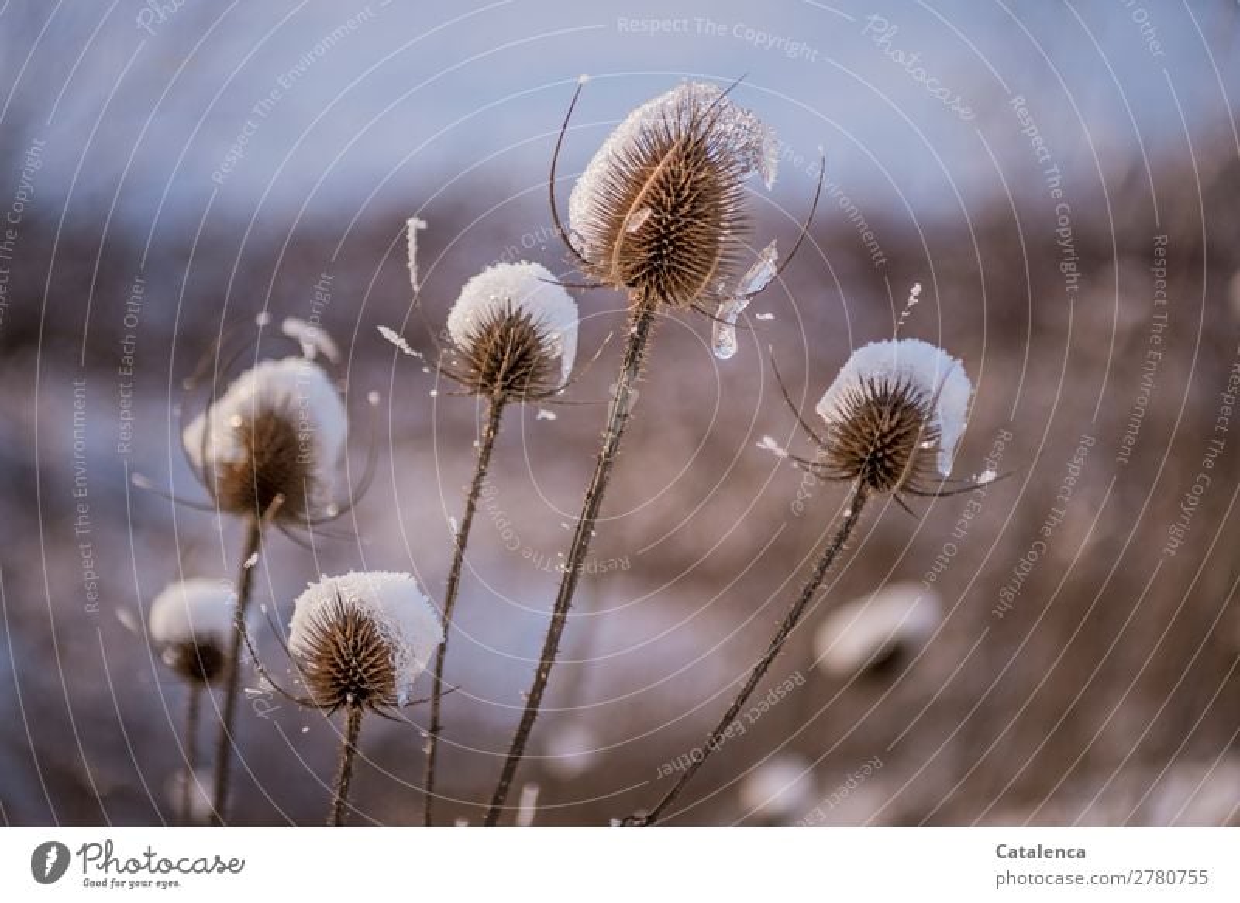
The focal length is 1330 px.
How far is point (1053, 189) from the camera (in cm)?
55.1
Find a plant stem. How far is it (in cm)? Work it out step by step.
Pixel: (580, 542)
Opposite edges: (492, 826), (650, 296)
Size in pixels = sqrt((650 - 492)^2 + (826 - 296)^2) = 553 px
Actual size: about 18.0 cm
Distance from the camera = focal length * actual size / size in pixels = 1330 * 18.0 / 553 = 43.3 cm
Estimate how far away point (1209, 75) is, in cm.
55.4
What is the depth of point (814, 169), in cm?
50.7
